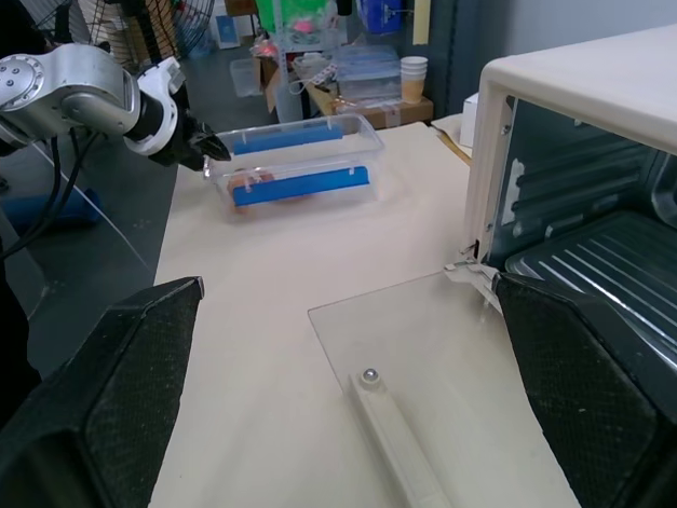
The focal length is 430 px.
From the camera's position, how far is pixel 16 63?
33.4cm

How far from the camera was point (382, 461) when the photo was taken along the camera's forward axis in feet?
0.849

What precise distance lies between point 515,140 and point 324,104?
958 mm

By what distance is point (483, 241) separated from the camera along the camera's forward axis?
0.328 m

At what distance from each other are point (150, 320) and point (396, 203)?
17.55 inches

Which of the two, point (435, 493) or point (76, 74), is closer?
point (435, 493)

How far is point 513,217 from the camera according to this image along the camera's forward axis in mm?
325

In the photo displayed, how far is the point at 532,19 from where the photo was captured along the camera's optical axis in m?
0.844

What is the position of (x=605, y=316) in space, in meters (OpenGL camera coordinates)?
(0.044, -0.010, -0.071)

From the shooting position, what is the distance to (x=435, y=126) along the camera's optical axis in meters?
0.663

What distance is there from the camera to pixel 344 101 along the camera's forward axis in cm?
106.6

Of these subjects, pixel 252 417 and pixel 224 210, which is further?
pixel 224 210

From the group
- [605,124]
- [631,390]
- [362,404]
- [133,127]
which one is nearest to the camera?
[631,390]

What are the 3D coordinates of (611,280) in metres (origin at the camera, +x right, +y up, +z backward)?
(0.208, -0.020, -0.325)

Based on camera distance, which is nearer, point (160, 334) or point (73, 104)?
point (160, 334)

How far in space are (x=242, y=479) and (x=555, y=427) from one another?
23.3cm

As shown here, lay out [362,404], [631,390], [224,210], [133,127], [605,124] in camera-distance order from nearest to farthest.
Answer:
[631,390], [605,124], [362,404], [133,127], [224,210]

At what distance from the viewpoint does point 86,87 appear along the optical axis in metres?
0.337

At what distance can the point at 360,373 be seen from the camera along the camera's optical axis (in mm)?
304

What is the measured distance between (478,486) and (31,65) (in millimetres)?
443

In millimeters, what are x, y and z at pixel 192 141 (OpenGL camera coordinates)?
(-158, 121, -456)

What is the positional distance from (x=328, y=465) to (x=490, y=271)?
0.185 m

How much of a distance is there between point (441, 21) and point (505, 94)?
733 mm
